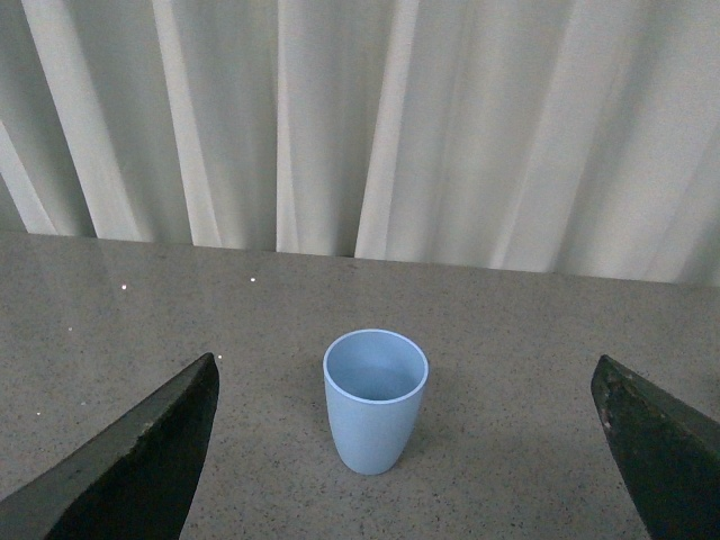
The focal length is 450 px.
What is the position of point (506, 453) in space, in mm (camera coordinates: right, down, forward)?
(129, 155, 392)

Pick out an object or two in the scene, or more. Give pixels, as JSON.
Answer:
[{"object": "blue cup", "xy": [374, 398]}]

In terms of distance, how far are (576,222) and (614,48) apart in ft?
0.736

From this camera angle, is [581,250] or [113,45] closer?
[113,45]

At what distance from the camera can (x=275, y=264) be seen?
25.48 inches

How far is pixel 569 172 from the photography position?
574mm

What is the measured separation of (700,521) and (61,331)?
0.592 m

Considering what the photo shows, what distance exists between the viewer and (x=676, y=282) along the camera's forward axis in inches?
25.42

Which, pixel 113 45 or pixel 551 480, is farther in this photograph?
pixel 113 45

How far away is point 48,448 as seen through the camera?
381mm

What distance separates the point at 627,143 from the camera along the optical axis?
1.832 ft

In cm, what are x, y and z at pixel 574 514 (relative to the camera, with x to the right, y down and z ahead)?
(16.7, 18.5, 34.6)

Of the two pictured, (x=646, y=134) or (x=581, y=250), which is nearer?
(x=646, y=134)

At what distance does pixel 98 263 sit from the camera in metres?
0.637

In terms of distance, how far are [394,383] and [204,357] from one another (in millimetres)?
302

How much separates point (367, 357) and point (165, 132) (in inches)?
17.09

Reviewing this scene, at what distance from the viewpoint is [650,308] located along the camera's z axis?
58.9cm

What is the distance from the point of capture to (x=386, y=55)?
1.693ft
